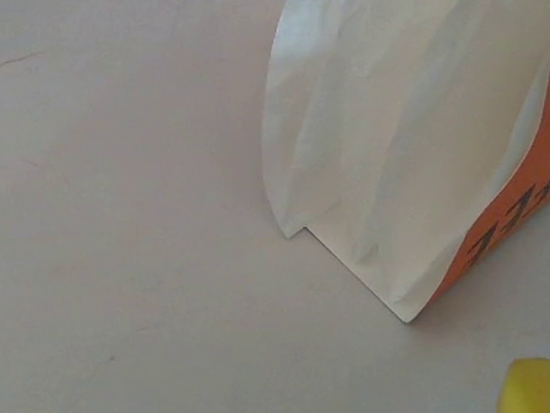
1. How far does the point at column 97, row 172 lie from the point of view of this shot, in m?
~0.206 m.
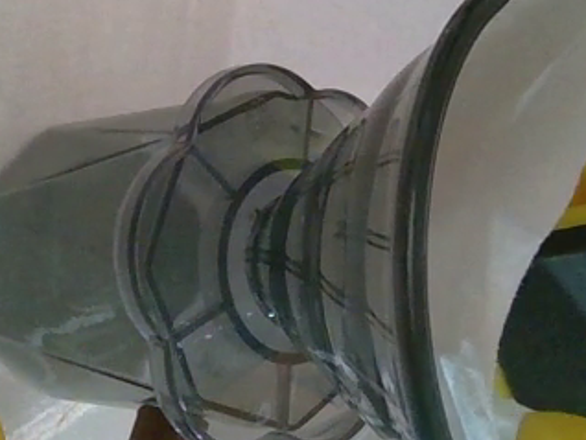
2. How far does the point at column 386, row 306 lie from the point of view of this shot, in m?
~0.101 m.
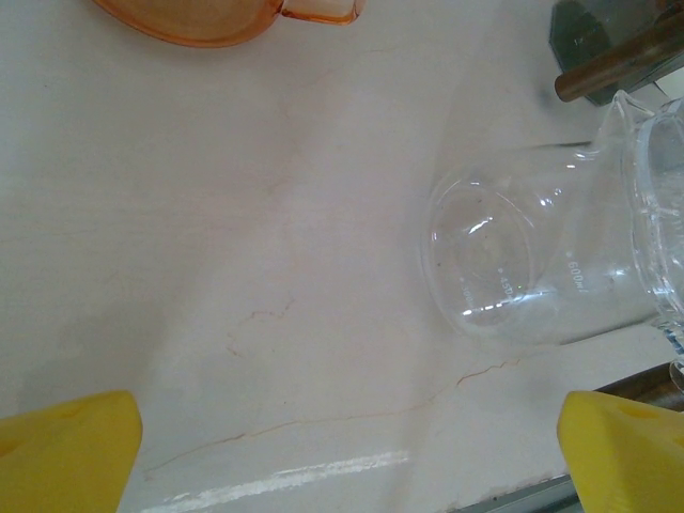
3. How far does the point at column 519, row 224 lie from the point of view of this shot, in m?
~0.271 m.
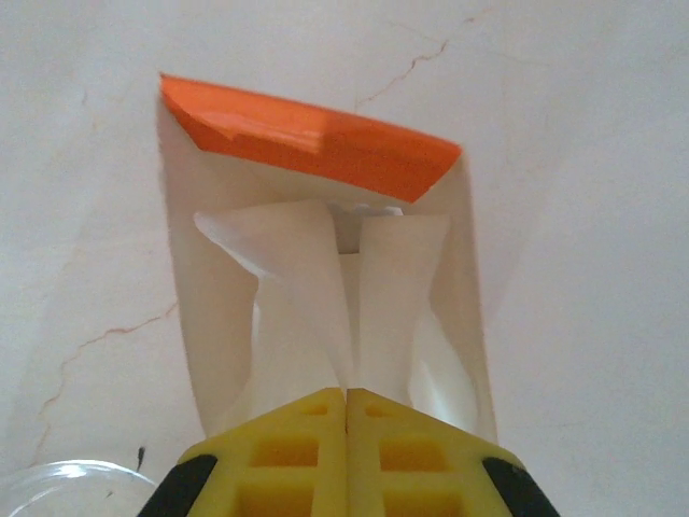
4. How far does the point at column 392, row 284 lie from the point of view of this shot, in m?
~0.200 m.
